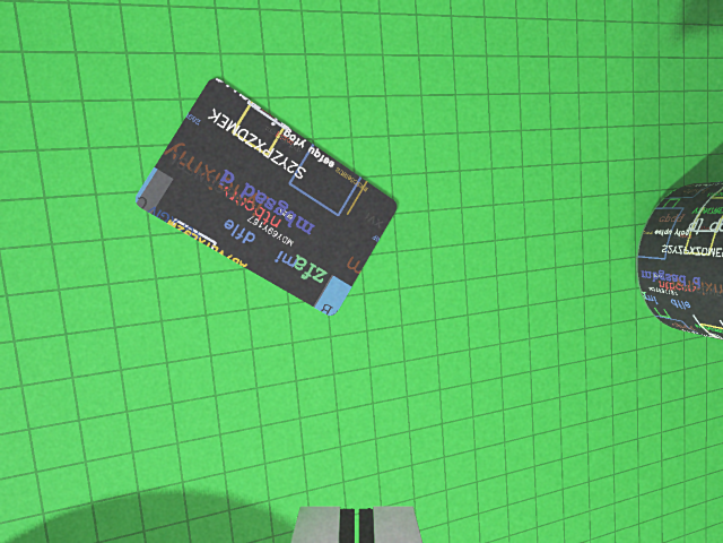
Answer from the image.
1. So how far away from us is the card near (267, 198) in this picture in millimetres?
200
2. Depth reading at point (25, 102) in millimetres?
173
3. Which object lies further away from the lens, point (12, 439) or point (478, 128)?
point (478, 128)
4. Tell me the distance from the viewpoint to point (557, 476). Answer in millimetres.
258
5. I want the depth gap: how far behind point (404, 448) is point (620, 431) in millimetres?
38
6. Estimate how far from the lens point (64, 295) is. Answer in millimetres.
183
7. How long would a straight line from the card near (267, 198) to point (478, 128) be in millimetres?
95
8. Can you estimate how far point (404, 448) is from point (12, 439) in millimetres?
148
